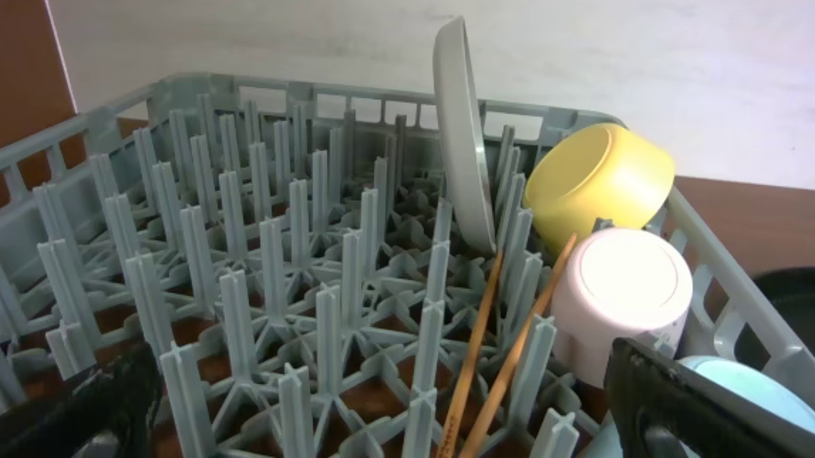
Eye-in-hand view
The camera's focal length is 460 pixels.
> Starting from the current fingertip position, how should the arm move in the gripper frame to reach the chopstick located at x=497, y=391? Roughly is fine.
Move 59 mm right, 123 mm down and 103 mm forward.
> In the direction the fingers point, how far is the pink cup located at x=623, y=289 ahead of the jaws? Roughly is fine.
The pink cup located at x=623, y=289: 114 mm.
> left or right for the yellow bowl located at x=602, y=178
Pretty sure it's right.
> The yellow bowl located at x=602, y=178 — how far ahead of the fingertips along the approach axis? Roughly is fine.
231 mm.
> Is the pink cup located at x=623, y=289 further left than the gripper is? Write 1 for yes and 0 for no.
0
